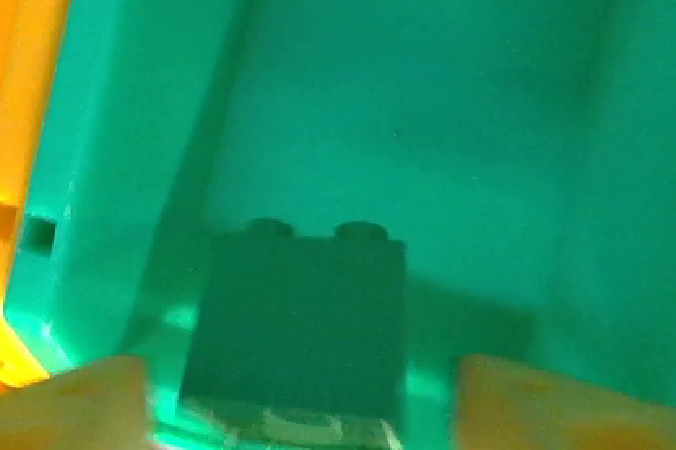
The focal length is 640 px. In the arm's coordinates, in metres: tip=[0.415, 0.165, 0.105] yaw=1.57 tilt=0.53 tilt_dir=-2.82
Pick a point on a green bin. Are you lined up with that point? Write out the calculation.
Green bin: at (176, 78)
Where the gripper would land: (301, 387)
Gap right in the picture ≈ -0.036 m
Gap up in the picture ≈ 0.053 m
Picture right, in the arm's axes = (cos(yaw), sin(yaw)) = (cos(1.57), sin(1.57)) = (0.001, 1.000)
Picture up, in the arm's axes = (-sin(yaw), cos(yaw)) = (-1.000, 0.001)
Move = gap right × picture right + gap up × picture up = -0.036 × (0.001, 1.000) + 0.053 × (-1.000, 0.001) = (-0.053, -0.036) m
Target = tip + move = (0.415, 0.165) + (-0.053, -0.036) = (0.362, 0.129) m
Length of the move = √((-0.053)² + (-0.036)²) = 0.064 m
Lined up (within 0.02 m)? 0.064 ≥ 0.02, so no
